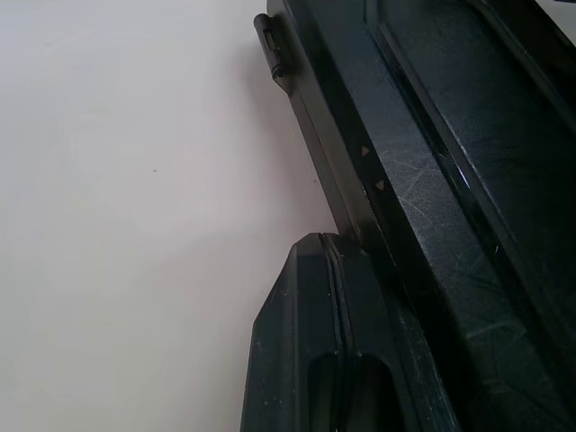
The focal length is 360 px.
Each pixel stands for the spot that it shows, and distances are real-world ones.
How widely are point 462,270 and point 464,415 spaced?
0.024 meters

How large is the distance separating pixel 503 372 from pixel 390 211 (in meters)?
0.033

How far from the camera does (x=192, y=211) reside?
0.105m

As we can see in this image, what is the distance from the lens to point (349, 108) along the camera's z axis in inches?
3.25

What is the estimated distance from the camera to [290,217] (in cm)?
10.5

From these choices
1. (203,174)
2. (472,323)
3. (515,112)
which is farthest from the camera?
(203,174)

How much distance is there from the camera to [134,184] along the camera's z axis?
0.354ft

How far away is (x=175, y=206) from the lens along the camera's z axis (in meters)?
0.105

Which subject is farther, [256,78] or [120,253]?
[256,78]

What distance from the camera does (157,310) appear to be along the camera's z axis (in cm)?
9.3

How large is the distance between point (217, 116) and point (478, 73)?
0.078m

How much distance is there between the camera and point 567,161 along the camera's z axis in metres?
0.079

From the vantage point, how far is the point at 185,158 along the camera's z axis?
0.368 feet

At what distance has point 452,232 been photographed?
67mm

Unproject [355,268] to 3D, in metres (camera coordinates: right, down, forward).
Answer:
(0.014, 0.010, 0.073)

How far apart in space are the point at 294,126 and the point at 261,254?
0.047 m

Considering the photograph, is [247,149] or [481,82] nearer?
[481,82]

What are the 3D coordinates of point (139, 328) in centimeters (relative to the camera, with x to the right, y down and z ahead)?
(-3.8, 2.9, 9.1)

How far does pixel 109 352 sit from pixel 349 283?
64 mm

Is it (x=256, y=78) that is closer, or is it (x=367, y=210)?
(x=367, y=210)

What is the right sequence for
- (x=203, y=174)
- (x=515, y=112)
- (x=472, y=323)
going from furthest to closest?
(x=203, y=174)
(x=515, y=112)
(x=472, y=323)

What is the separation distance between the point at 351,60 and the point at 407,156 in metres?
0.030

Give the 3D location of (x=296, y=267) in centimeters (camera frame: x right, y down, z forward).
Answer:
(0.2, 1.0, 7.2)
